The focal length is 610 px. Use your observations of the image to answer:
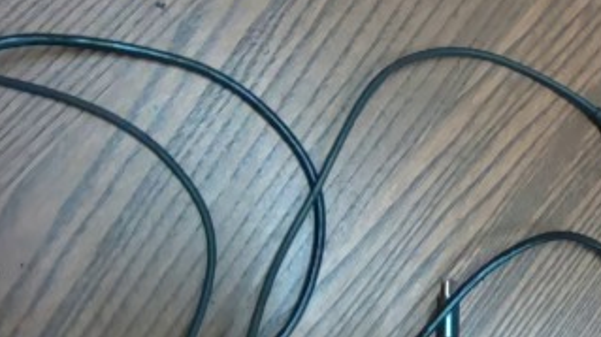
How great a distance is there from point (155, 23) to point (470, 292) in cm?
19.3

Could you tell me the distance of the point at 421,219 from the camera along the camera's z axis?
295 mm

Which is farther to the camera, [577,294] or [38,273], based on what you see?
[577,294]

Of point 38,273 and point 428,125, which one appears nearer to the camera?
point 38,273

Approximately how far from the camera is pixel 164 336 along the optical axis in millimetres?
275

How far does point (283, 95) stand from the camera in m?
0.299

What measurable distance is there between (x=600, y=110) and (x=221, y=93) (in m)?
0.196

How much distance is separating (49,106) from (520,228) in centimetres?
22.4

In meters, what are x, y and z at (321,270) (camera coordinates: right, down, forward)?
(0.010, 0.047, 0.286)

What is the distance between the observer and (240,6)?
0.997 feet

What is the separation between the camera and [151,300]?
0.277 m

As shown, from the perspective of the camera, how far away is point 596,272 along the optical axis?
30.0cm

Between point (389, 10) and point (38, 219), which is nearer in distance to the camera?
point (38, 219)

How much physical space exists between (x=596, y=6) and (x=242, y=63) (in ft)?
0.643

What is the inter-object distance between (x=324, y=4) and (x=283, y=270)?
130mm

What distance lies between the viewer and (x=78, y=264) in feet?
0.908

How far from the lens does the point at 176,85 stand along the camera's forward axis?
0.965 ft

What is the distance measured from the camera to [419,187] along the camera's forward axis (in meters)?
0.298

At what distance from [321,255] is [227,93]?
86mm

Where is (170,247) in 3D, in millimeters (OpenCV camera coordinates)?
(-56, 35, 282)

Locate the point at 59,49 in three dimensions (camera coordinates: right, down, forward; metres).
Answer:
(-0.101, -0.050, 0.292)
